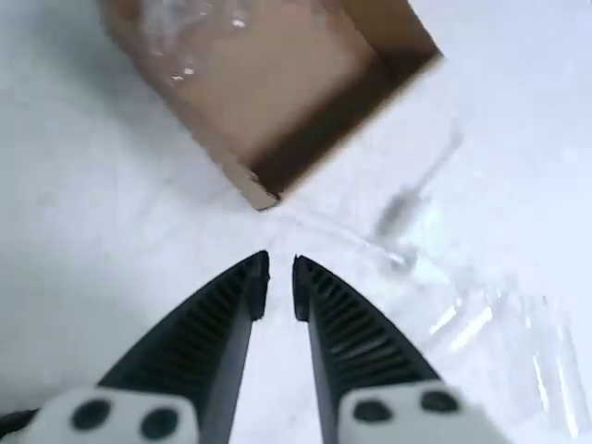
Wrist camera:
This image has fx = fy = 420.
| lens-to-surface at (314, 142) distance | 12 inches. |
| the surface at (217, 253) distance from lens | 11 inches. |
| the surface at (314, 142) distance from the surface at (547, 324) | 10 inches. |
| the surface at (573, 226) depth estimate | 15 inches. |
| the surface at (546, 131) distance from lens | 15 inches. |
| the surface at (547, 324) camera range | 14 inches. |
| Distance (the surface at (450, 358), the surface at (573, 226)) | 7 inches. |
